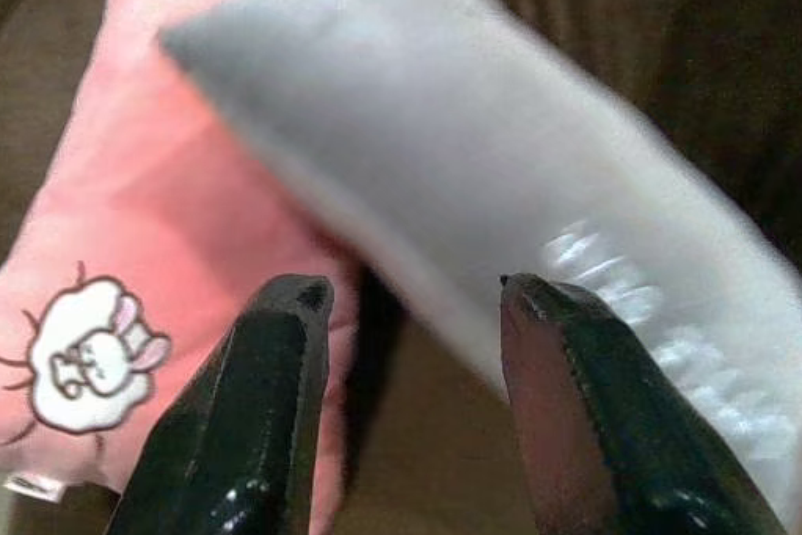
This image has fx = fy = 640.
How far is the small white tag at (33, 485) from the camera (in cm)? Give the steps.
True span ≈ 3.2 cm
Edge pixels: (7, 478), (63, 494)
Span in pixels = sqrt((63 - 7)^2 + (494 - 478)^2) = 58 px
Depth = focal length * true span / span in pixels = 640 * 3.2 / 58 = 35.3 cm
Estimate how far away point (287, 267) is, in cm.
40.6
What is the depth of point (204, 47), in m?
0.309
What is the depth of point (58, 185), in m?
0.391
